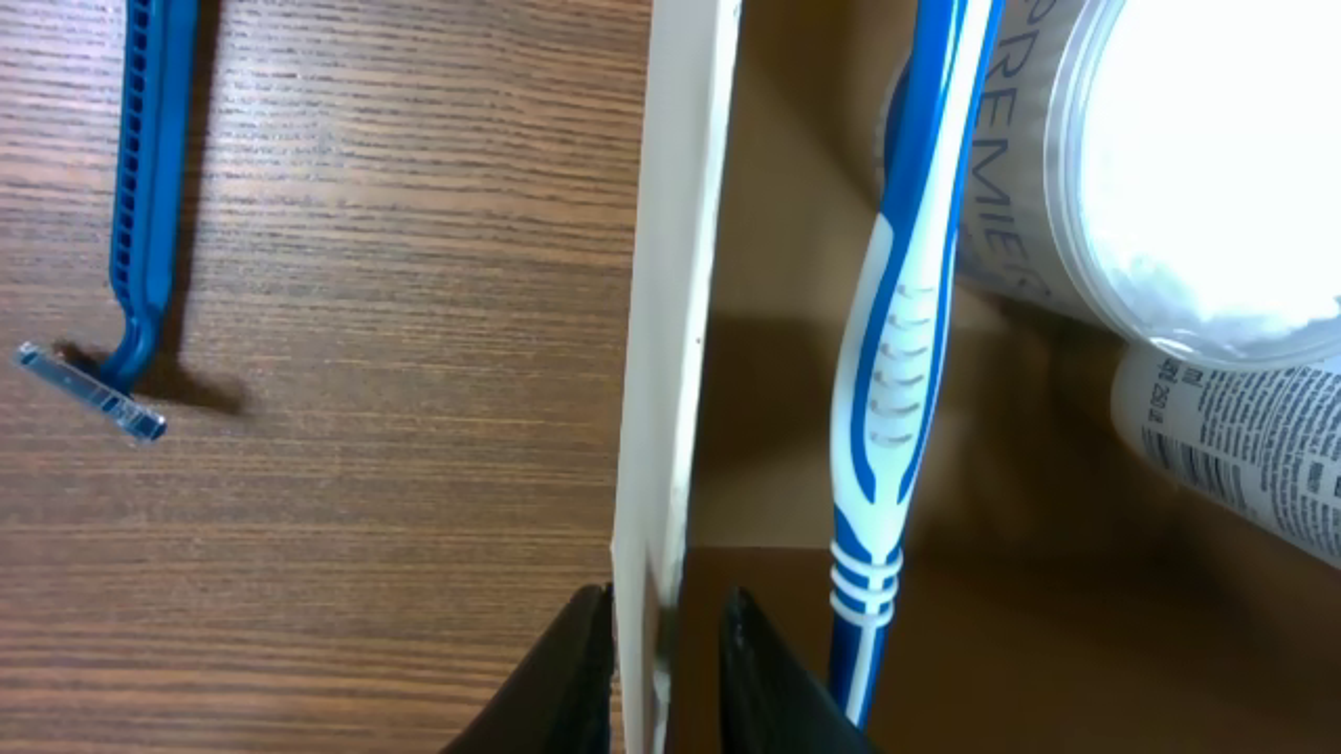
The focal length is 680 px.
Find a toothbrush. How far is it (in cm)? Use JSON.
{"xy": [891, 357], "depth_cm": 7.7}
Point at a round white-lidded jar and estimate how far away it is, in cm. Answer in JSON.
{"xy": [1153, 181], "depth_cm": 10.4}
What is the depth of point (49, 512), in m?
0.19
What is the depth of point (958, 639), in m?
0.17
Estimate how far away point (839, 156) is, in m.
0.18
